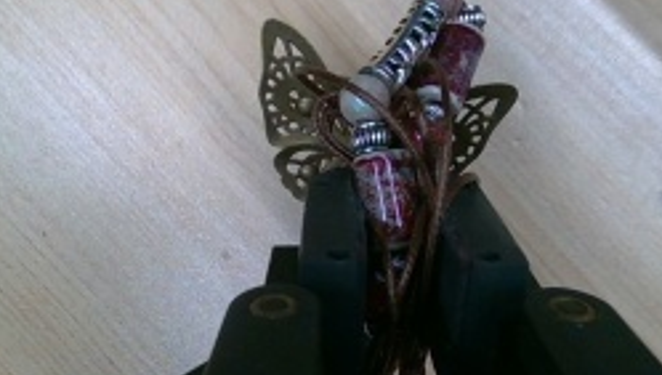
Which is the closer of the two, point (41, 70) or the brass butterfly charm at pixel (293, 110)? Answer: The brass butterfly charm at pixel (293, 110)
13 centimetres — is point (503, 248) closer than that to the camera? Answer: Yes
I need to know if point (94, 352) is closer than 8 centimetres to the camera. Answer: No
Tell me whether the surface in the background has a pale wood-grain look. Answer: Yes, it does.
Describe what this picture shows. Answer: A dark two-fingered gripper holds a bundle of dark red and silver-colored beads, brown cords and a brass-toned butterfly shape above a pale wood-grain surface.
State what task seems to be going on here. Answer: A gripper seems to be picking up or holding a piece of beaded jewelry with brown cords.
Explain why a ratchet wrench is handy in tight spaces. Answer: It can turn a fastener with short back-and-forth strokes without being lifted off and repositioned.
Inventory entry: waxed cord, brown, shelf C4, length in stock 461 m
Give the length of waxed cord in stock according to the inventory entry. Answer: 461 m
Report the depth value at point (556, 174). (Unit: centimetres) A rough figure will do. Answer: 14 centimetres
